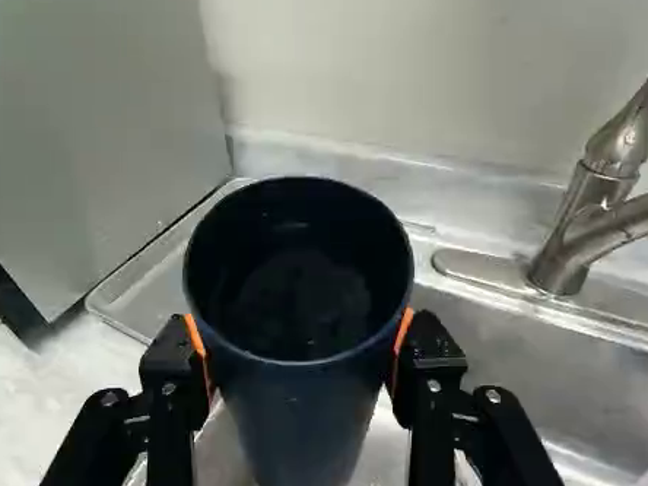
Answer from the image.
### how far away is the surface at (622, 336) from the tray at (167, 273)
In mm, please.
Around 531 mm.

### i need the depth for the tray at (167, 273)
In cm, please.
Maybe 45.9 cm.

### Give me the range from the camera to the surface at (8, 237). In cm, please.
Depth: 30.0 cm.

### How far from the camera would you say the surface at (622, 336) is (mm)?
The depth is 386 mm.

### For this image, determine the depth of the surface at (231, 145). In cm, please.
Depth: 60.1 cm.

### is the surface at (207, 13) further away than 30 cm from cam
yes

